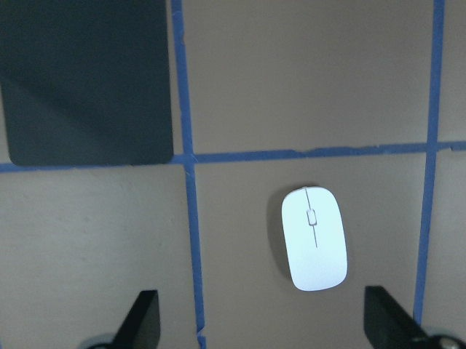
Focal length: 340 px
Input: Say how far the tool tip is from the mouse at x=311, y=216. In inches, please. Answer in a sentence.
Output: The straight-line distance between the gripper tips and the mouse at x=311, y=216 is 6.9 in.
